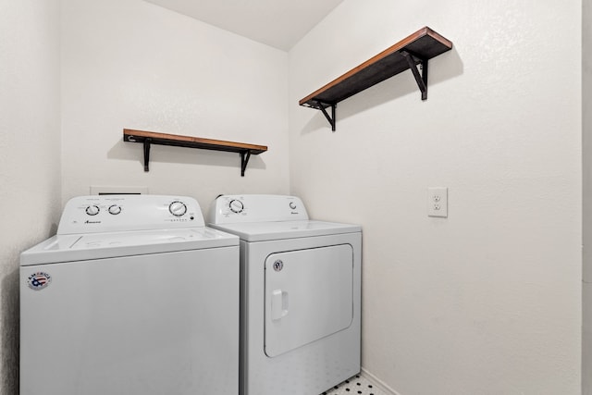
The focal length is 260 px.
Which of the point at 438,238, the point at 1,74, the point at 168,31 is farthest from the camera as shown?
the point at 168,31

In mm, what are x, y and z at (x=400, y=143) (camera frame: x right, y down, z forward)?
(532, -274, 1339)

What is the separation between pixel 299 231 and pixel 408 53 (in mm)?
933

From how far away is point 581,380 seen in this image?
0.79m

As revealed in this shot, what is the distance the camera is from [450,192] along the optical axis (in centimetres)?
113

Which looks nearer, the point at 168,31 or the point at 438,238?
the point at 438,238

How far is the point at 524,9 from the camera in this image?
914mm

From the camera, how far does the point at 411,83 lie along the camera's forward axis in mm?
1280

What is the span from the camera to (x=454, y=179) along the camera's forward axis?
3.66 feet

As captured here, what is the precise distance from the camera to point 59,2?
1.48 m

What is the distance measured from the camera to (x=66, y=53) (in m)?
1.50

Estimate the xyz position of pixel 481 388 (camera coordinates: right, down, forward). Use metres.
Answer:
(0.73, 0.75, 1.03)

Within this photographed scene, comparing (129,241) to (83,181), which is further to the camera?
(83,181)

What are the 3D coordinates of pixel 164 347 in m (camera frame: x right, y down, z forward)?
(-0.49, 0.56, 0.98)

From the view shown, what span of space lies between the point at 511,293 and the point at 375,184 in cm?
75

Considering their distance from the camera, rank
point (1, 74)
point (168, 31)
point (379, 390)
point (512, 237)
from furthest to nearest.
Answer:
point (168, 31) > point (379, 390) > point (512, 237) > point (1, 74)

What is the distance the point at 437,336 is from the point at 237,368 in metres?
0.90

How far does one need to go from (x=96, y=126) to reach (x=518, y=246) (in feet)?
7.14

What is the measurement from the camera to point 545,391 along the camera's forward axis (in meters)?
0.87

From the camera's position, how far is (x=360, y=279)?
1.54 meters

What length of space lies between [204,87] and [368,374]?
215 cm

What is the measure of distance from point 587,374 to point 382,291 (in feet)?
2.52

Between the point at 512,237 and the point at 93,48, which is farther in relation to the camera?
the point at 93,48
